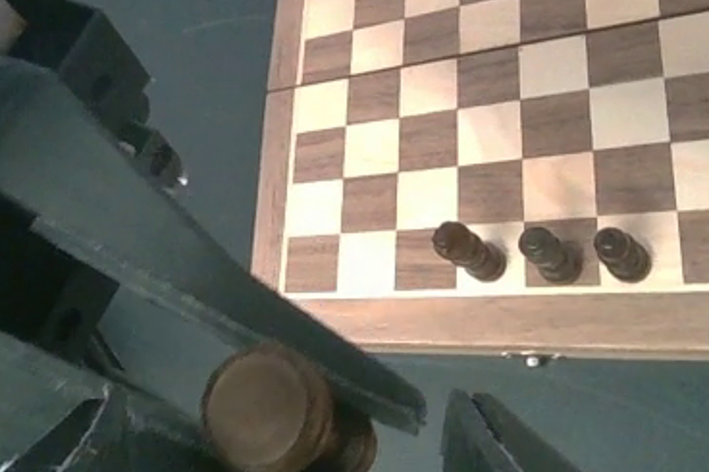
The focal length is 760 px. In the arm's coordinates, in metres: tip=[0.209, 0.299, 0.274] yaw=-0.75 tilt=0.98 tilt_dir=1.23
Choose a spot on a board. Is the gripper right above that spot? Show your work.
Board: pixel (582, 326)
Going straight down, the gripper lands at: (291, 432)
Gap right in the picture ≈ -0.001 m
Gap up in the picture ≈ 0.058 m
Picture right, in the arm's axes = (cos(yaw), sin(yaw)) = (cos(-0.75), sin(-0.75)) = (0.732, -0.682)
Picture up, in the arm's axes = (-sin(yaw), cos(yaw)) = (0.682, 0.732)
Move = gap right × picture right + gap up × picture up = -0.001 × (0.732, -0.682) + 0.058 × (0.682, 0.732) = (0.039, 0.043) m
Target = tip + move = (0.209, 0.299) + (0.039, 0.043) = (0.248, 0.342) m
Length of the move = √(0.039² + 0.043²) = 0.058 m
Lined up (within 0.02 m)? 0.058 ≥ 0.02, so no
